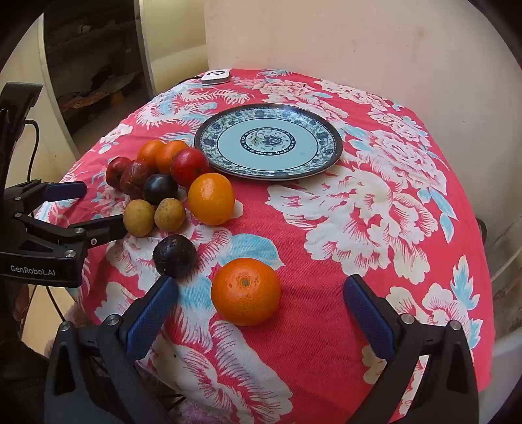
Query: For a 5 centimetres opening, is the lone orange narrow enough? True or false?
Result: true
Query: depth from camera for the lone orange
Give it in centimetres. Roughly is fine.
Result: 8 centimetres
